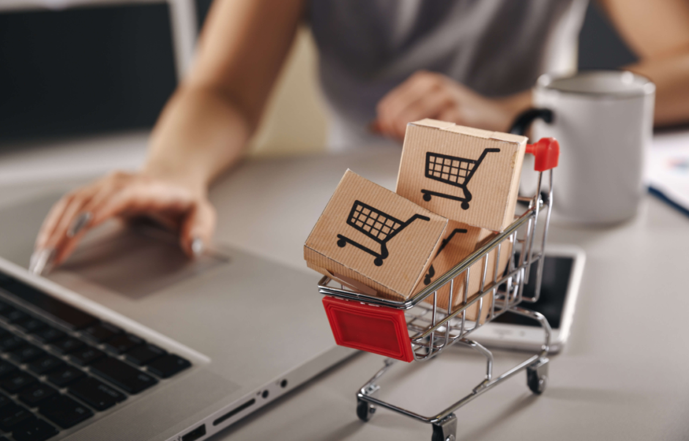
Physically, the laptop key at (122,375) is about 3 centimeters in length.
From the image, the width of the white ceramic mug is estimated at 8 centimeters.
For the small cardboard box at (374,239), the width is 4 centimeters.
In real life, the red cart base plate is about 3 centimeters long.
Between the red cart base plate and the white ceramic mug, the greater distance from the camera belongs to the white ceramic mug.
